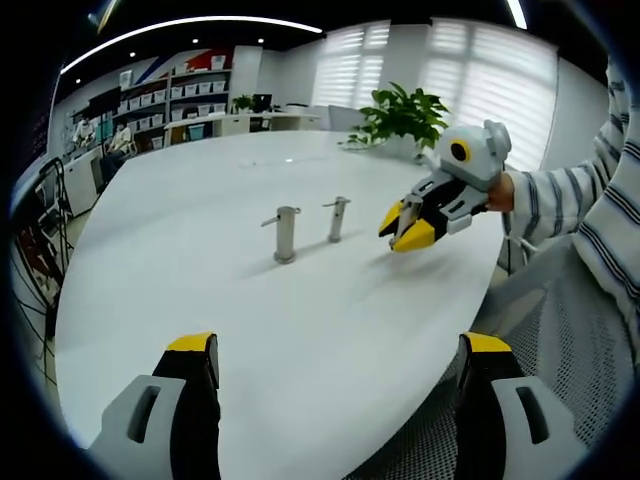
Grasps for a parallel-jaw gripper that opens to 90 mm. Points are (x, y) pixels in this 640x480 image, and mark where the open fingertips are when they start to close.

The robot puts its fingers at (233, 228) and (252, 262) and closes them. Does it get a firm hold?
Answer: No

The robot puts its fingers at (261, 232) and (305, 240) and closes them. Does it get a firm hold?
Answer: Yes

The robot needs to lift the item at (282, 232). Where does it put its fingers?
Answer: [[268, 232], [299, 238]]

